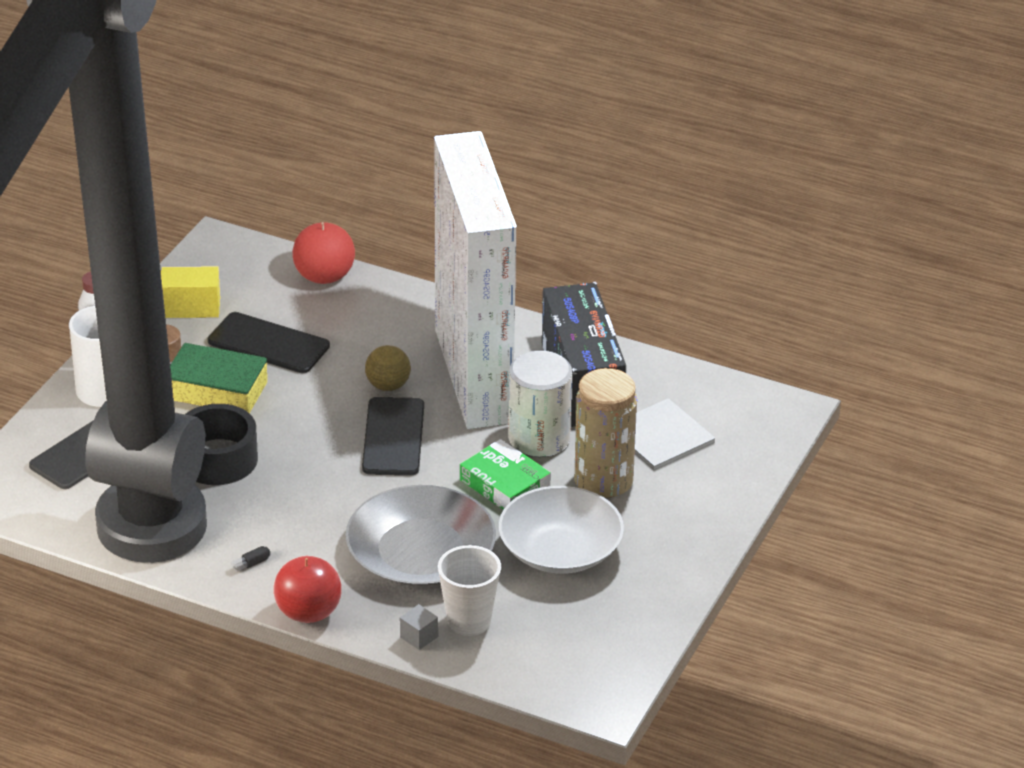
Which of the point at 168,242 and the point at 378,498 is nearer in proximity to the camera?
the point at 378,498

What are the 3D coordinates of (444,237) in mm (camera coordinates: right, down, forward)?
(-81, -177, 3695)

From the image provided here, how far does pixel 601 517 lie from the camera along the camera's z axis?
354.7 centimetres

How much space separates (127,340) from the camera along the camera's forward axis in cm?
332.6

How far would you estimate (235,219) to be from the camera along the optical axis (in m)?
5.096

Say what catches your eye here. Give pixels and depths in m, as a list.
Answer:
- bowl (561, 528): 3.557 m

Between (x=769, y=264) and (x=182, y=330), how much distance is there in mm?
1437

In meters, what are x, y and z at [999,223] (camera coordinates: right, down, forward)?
(0.814, -0.268, 5.113)

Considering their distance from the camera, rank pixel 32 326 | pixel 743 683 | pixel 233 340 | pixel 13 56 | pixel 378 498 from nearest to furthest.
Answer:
pixel 13 56 < pixel 378 498 < pixel 233 340 < pixel 743 683 < pixel 32 326

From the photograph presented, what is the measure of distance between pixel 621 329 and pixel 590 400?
1.358 m

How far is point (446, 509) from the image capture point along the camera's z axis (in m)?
3.569

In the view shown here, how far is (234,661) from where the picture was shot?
4262 mm

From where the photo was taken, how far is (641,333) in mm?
4864

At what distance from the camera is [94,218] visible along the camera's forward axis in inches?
127.03

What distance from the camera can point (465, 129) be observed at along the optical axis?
5.317 meters

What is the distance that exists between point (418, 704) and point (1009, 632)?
33.28 inches

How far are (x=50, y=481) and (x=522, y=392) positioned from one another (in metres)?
0.567

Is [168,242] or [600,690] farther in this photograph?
[168,242]
